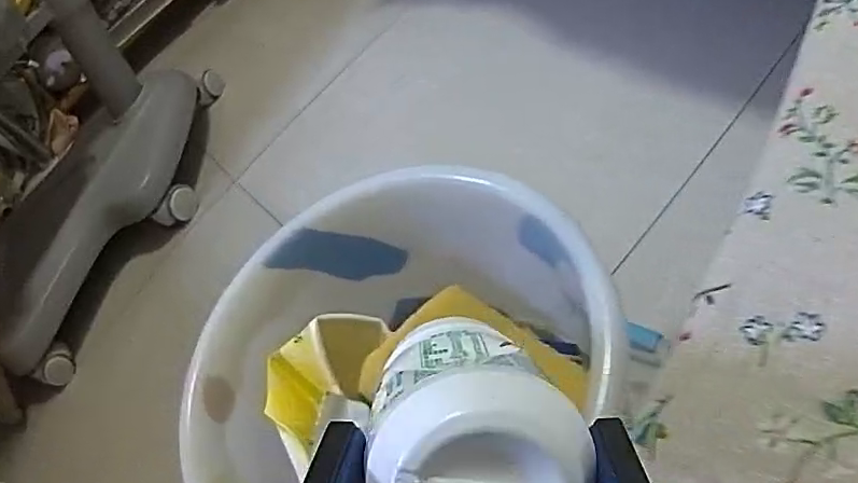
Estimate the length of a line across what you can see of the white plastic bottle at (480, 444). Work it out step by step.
True size ≈ 3.7 cm
Endpoints: (368, 440), (592, 448)
Size in pixels = √((592 − 368)² + (448 − 440)²) = 224 px
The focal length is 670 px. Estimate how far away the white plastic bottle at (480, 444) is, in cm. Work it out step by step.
Distance = focal length × true size / size in pixels = 670 × 3.7 / 224 = 11.1 cm
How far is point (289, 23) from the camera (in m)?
1.156
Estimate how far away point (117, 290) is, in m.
0.921
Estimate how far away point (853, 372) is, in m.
0.155
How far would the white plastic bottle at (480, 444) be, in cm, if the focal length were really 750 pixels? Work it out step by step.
Distance = focal length × true size / size in pixels = 750 × 3.7 / 224 = 12.4 cm
